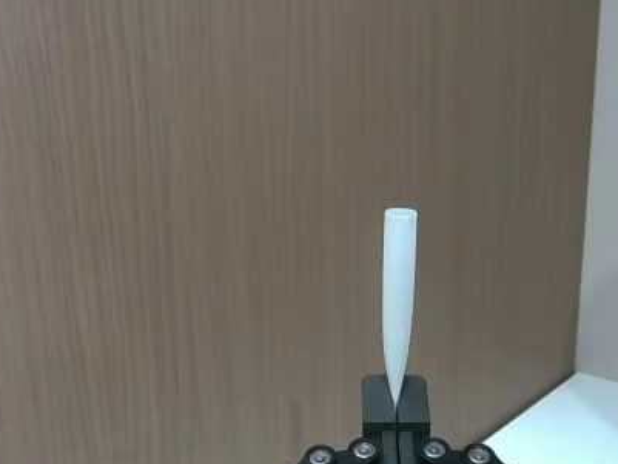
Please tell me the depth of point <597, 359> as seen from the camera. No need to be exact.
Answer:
That's 74cm.
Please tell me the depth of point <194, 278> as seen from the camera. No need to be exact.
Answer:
That's 36cm.
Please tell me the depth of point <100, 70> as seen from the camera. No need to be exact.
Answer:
That's 31cm.
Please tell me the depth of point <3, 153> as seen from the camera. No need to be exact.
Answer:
That's 28cm.
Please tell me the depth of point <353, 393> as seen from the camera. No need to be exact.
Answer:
That's 47cm.
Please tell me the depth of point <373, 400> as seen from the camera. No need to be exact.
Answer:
That's 16cm.
